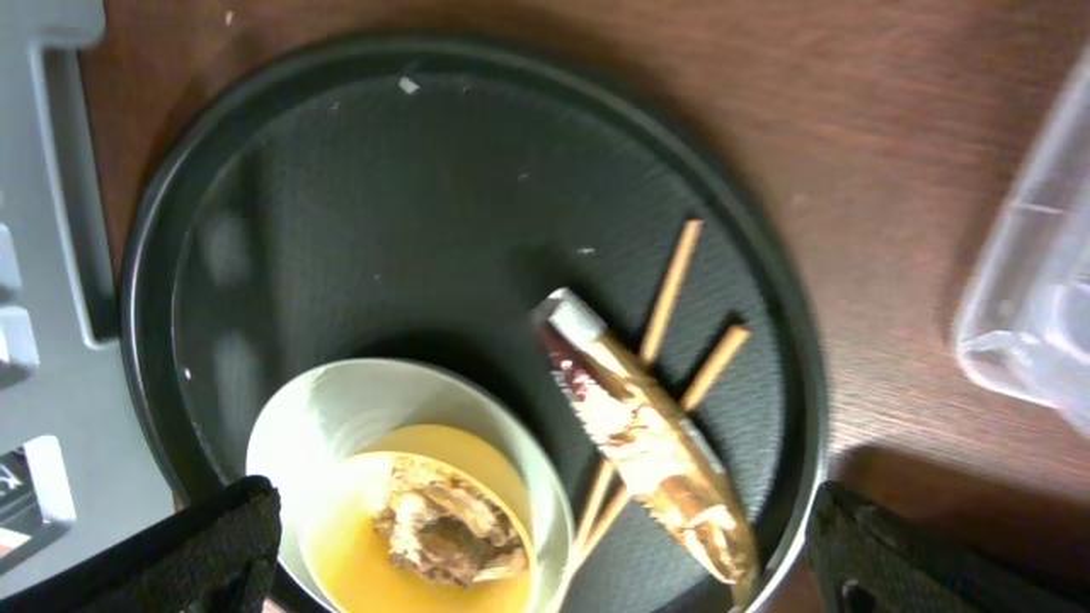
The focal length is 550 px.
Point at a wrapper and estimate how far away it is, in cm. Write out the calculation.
Position in the image: (641, 431)
Endpoints: (618, 473), (687, 419)
Size in the image = √((687 − 618)² + (473 − 419)²) = 88 px
Real size ≈ 4.0 cm
Depth = focal length × real size ÷ size in the image = 550 × 4.0 ÷ 88 = 25.0 cm
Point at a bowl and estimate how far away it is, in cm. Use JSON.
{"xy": [358, 399], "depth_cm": 29.2}
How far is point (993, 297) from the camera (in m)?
0.22
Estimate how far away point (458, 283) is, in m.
0.27
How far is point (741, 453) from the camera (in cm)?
26.2
